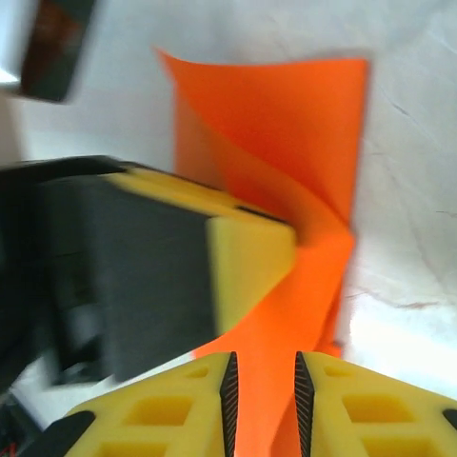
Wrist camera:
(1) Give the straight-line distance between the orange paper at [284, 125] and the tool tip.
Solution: The orange paper at [284, 125] is 3.4 in away.
